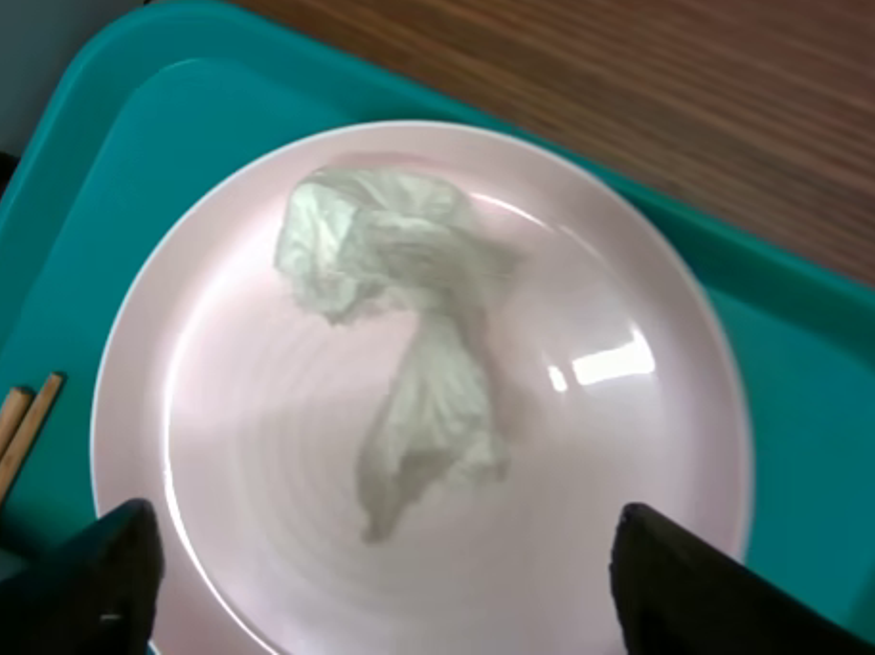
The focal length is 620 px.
Operator: From where the fingers are now, what move reaches the white tissue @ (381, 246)? Give all three directions. No need to be exact.
Robot: left by 1 mm, up by 11 mm, forward by 103 mm
Operator: To grab the white plate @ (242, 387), do I steer left or right?
Robot: left
Operator: What is the remaining forward travel for the fingers to reach the white plate? No need to be exact.
Robot: approx. 99 mm
